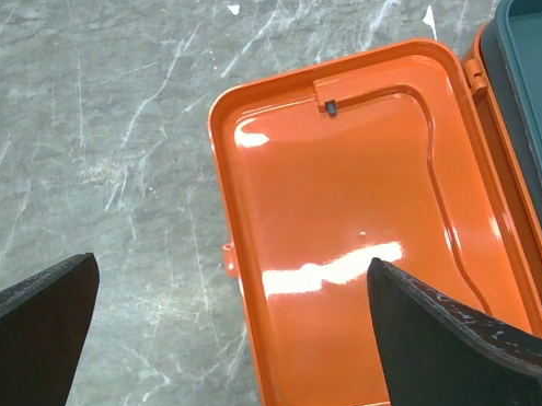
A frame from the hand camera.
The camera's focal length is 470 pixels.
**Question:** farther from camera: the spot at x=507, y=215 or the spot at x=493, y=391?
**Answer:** spot at x=507, y=215

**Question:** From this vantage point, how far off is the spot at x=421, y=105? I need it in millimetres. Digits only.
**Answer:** 306

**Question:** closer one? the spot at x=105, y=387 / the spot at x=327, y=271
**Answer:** spot at x=327, y=271

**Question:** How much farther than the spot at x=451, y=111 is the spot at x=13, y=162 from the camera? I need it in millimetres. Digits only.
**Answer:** 84

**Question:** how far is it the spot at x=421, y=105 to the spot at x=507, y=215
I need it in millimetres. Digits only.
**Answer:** 87

